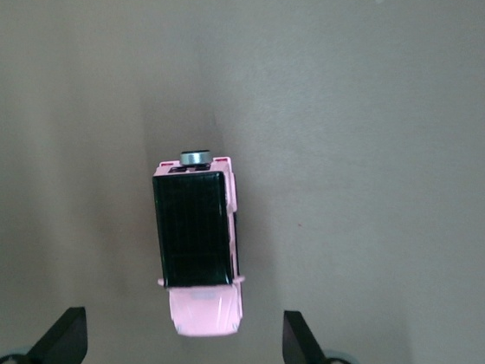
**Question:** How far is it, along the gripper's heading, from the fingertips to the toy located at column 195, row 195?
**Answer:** 1.0 inches

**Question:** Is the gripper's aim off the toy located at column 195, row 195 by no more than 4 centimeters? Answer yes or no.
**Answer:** No

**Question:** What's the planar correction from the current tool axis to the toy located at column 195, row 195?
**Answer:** 0.1 inches to the right / 2.3 inches up

